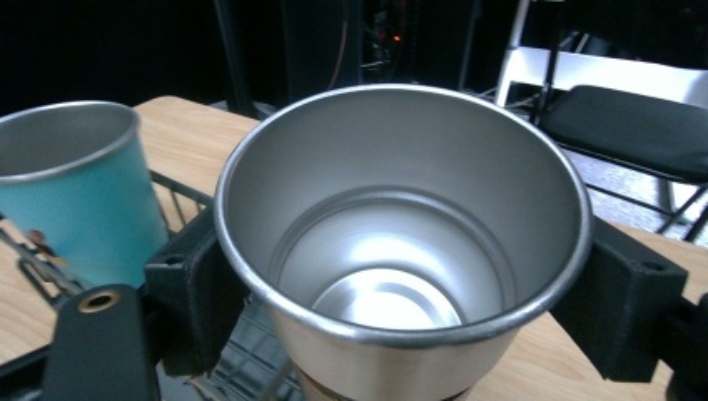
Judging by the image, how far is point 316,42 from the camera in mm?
1392

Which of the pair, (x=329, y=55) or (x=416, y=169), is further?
(x=329, y=55)

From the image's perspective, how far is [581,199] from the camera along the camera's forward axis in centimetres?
6.9

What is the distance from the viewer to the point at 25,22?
985mm

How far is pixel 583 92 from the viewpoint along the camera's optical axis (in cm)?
103.8

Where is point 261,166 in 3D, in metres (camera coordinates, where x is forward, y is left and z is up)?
(0.088, 0.022, 0.008)

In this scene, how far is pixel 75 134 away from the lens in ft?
0.75

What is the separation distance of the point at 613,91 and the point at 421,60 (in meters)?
1.09

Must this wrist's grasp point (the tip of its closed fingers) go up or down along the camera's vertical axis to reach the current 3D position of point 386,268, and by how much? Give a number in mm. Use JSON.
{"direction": "down", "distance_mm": 18}

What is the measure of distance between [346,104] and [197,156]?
430 millimetres

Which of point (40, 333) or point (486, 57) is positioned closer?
point (40, 333)

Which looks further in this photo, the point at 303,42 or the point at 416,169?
the point at 303,42

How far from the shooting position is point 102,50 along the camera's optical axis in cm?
116.2

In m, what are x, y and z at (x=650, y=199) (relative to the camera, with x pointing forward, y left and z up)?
(1.372, -1.132, 0.002)

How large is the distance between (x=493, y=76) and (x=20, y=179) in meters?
2.10

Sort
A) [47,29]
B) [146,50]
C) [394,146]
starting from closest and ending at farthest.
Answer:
[394,146]
[47,29]
[146,50]

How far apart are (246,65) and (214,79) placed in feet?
0.55

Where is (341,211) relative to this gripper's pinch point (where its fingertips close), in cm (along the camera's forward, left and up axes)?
(0.8, 1.3, 0.3)

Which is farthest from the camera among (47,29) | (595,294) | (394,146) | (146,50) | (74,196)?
(146,50)

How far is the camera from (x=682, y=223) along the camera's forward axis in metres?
1.20

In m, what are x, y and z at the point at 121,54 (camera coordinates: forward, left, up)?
(1.214, 0.783, 0.492)

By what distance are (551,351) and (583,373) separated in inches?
0.86

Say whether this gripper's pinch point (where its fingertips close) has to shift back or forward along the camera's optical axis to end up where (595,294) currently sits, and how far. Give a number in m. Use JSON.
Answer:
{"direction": "back", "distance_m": 0.041}

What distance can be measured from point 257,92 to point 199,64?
0.26m

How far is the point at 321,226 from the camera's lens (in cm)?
11.8

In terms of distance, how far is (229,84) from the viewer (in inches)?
59.93

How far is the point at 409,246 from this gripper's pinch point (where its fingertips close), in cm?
2.2
